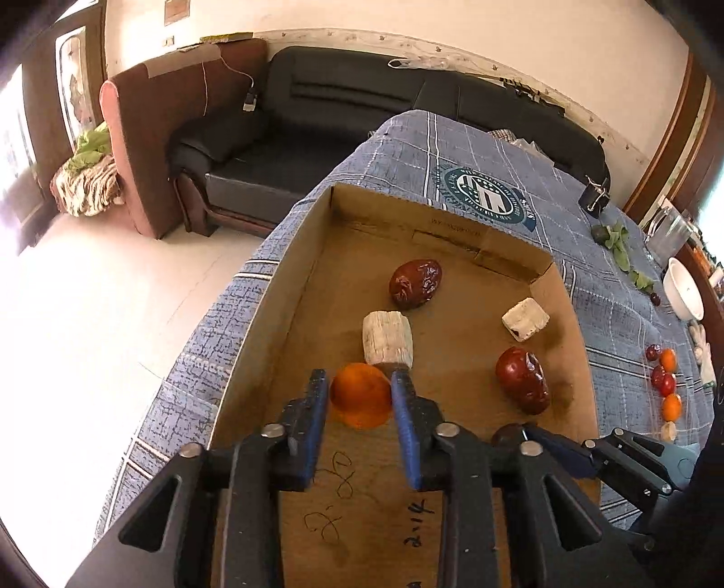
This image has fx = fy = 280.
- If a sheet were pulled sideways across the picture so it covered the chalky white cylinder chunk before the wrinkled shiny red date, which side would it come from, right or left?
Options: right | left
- left
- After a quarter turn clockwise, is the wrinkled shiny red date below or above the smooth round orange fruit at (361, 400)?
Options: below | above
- below
